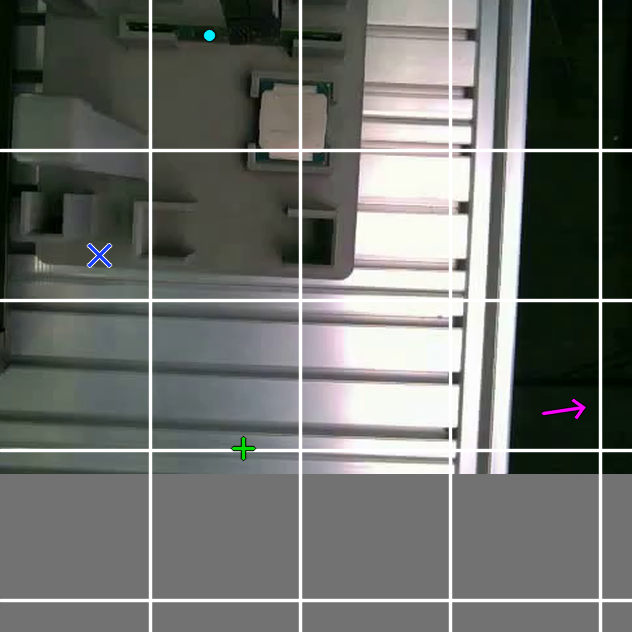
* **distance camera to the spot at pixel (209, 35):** 33.2 centimeters
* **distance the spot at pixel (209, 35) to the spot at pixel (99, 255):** 16.6 centimeters
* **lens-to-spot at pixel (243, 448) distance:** 36.6 centimeters
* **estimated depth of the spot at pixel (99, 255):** 34.4 centimeters
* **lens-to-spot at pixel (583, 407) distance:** 125.6 centimeters
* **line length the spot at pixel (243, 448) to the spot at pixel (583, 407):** 114.6 centimeters
